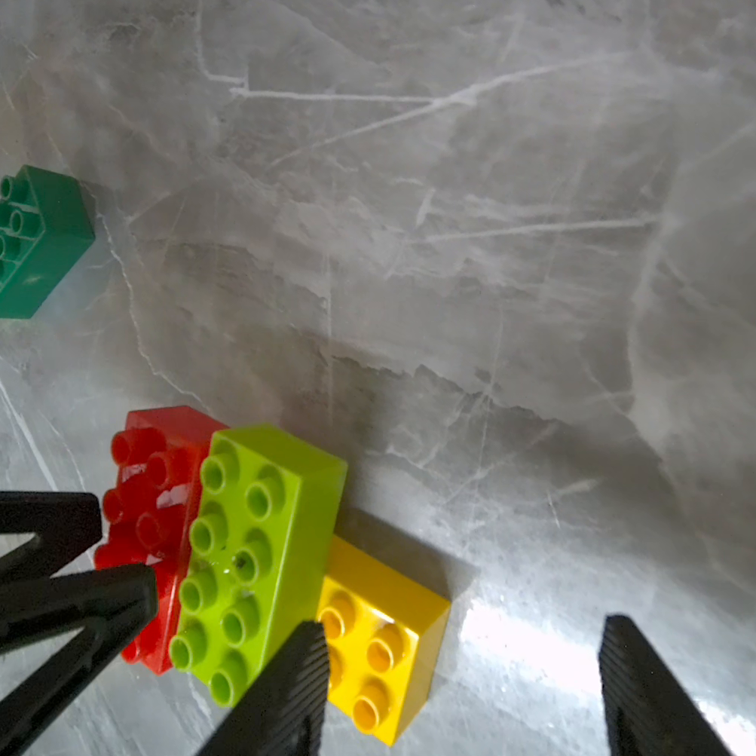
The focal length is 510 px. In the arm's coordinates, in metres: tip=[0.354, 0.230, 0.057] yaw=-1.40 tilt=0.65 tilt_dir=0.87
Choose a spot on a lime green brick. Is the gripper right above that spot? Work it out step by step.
Lime green brick: at (260, 534)
Where the gripper would land: (530, 565)
Error right in the picture ≈ -0.057 m
Error up in the picture ≈ 0.010 m
Picture right, in the arm's axes = (cos(yaw), sin(yaw)) = (cos(-1.40), sin(-1.40)) = (0.170, -0.985)
Picture up, in the arm's axes = (-sin(yaw), cos(yaw)) = (0.985, 0.170)
Move = error right * picture right + error up * picture up = -0.057 * (0.170, -0.985) + 0.010 * (0.985, 0.170) = (0.000, 0.058) m
Target = tip + move = (0.354, 0.230) + (0.000, 0.058) = (0.354, 0.288) m
Distance to move = sqrt(0.000^2 + 0.058^2) = 0.058 m
Lined up (within 0.02 m)? 0.058 >= 0.02, so no
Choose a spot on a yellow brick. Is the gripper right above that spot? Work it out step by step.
Yellow brick: at (381, 613)
Where the gripper would land: (530, 565)
Error right in the picture ≈ -0.034 m
Error up in the picture ≈ -0.011 m
Picture right, in the arm's axes = (cos(yaw), sin(yaw)) = (cos(-1.40), sin(-1.40)) = (0.170, -0.985)
Picture up, in the arm's axes = (-sin(yaw), cos(yaw)) = (0.985, 0.170)
Move = error right * picture right + error up * picture up = -0.034 * (0.170, -0.985) + (-0.011) * (0.985, 0.170) = (-0.017, 0.032) m
Target = tip + move = (0.354, 0.230) + (-0.017, 0.032) = (0.337, 0.262) m
Distance to move = sqrt((-0.017)^2 + 0.032^2) = 0.036 m
Lined up (within 0.02 m)? 0.036 >= 0.02, so no
